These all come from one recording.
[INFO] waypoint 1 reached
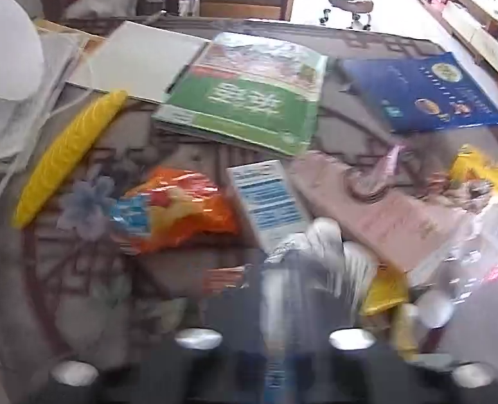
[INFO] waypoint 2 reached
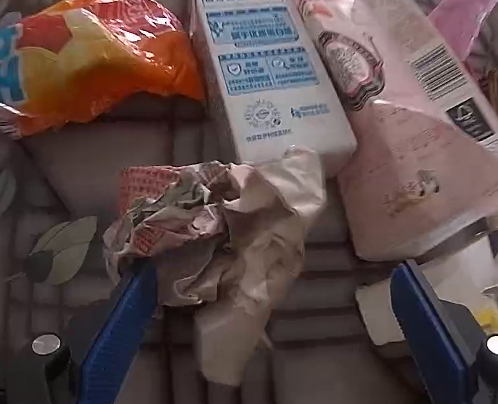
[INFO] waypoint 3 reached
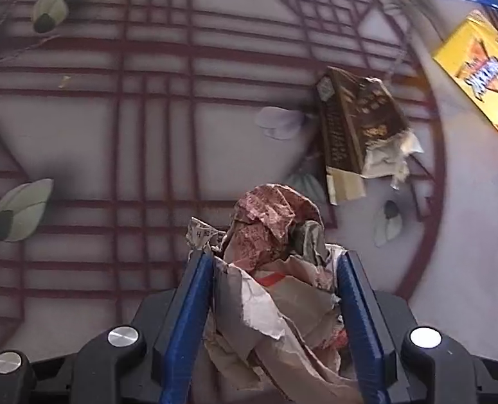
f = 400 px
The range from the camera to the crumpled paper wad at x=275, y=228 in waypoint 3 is 12 cm.
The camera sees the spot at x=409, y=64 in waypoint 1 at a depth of 61 cm.
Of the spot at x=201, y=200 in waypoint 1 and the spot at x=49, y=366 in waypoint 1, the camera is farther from the spot at x=201, y=200 in waypoint 1.
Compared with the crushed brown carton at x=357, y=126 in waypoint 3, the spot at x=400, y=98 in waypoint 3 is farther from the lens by 6 cm.
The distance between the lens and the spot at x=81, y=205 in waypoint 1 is 36 cm.
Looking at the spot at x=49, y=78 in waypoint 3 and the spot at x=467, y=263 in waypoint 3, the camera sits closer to the spot at x=49, y=78 in waypoint 3.
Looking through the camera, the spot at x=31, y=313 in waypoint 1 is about 29 cm away.
